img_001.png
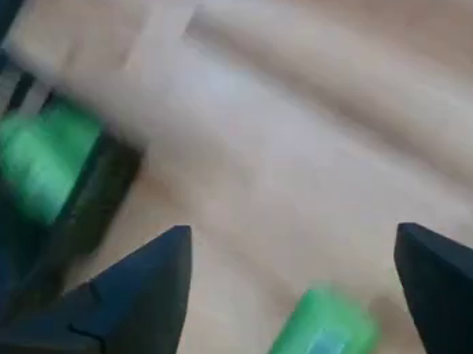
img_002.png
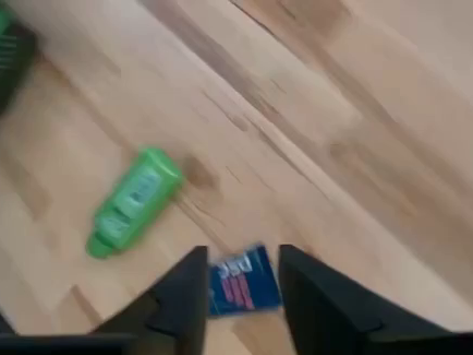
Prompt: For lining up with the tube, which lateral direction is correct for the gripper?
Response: left

